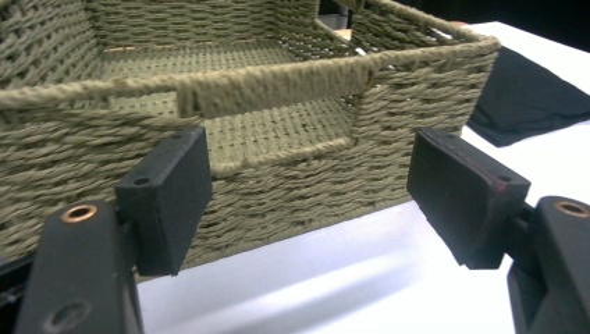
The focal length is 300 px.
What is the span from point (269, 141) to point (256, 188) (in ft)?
0.380

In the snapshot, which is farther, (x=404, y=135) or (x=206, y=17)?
(x=206, y=17)

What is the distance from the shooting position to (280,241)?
19.6 cm

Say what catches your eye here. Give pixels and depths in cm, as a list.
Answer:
- basket (278, 139): 27.7 cm

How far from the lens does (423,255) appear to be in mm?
194

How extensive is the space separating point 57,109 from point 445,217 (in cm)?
13.4

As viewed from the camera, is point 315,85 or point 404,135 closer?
point 315,85

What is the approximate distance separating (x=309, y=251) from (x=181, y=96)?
124mm

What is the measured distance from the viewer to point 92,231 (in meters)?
0.065

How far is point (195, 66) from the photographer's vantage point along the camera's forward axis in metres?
0.392

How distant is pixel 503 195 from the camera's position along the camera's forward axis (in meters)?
0.073

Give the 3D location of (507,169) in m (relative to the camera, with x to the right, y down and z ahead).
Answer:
(0.057, 0.001, 0.080)

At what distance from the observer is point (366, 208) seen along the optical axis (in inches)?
8.44

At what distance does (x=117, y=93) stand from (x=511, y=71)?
0.448 m

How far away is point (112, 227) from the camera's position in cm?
6.6

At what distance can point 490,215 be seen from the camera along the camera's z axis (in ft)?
0.247

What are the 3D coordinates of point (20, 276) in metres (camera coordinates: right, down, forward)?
(-0.057, 0.023, 0.063)

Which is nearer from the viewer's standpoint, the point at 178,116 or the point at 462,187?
the point at 462,187
